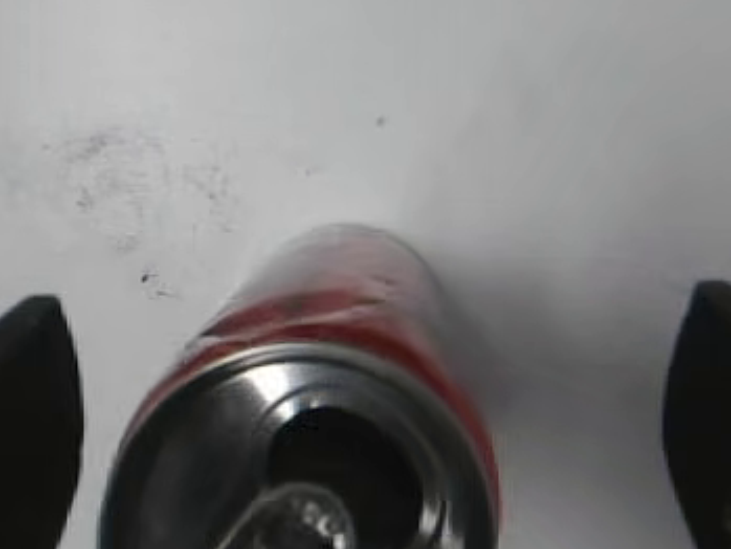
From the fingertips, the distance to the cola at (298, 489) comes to 0.9 inches.
